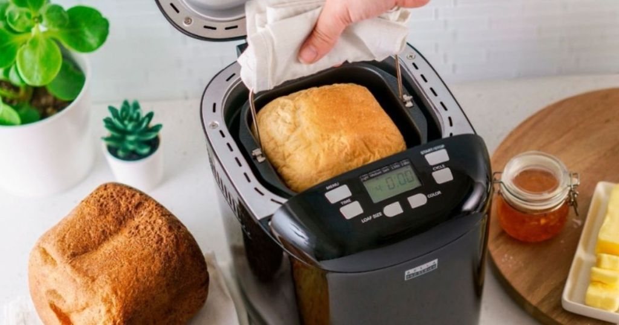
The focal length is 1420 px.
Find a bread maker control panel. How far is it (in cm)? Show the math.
Position in the image: (388, 199)
Opposite edges: (278, 236), (488, 160)
Size in pixels = √((488 − 278)² + (236 − 160)²) = 223 px
Actual size ≈ 19.3 cm
Distance from the camera = focal length × actual size ÷ size in pixels = 1420 × 19.3 ÷ 223 = 122.9 cm
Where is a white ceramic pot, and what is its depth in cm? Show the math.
Position in the image: (138, 169)
Opposite edges: (109, 167), (162, 171)
Size in pixels = √((162 − 109)² + (171 − 167)²) = 53 px
Actual size ≈ 6.0 cm
Distance from the camera = focal length × actual size ÷ size in pixels = 1420 × 6.0 ÷ 53 = 160.8 cm
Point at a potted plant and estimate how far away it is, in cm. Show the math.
Position in the image: (133, 146)
Opposite edges: (123, 102), (146, 190)
Size in pixels = √((146 − 123)² + (190 − 102)²) = 91 px
Actual size ≈ 10.0 cm
Distance from the camera = focal length × actual size ÷ size in pixels = 1420 × 10.0 ÷ 91 = 156.0 cm
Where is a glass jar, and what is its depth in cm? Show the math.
Position in the image: (535, 196)
Opposite edges: (523, 241), (546, 153)
Size in pixels = √((546 − 523)² + (241 − 153)²) = 91 px
Actual size ≈ 9.4 cm
Distance from the camera = focal length × actual size ÷ size in pixels = 1420 × 9.4 ÷ 91 = 146.7 cm
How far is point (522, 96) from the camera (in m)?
1.697
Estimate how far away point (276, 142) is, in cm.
130.9
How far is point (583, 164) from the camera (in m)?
1.560
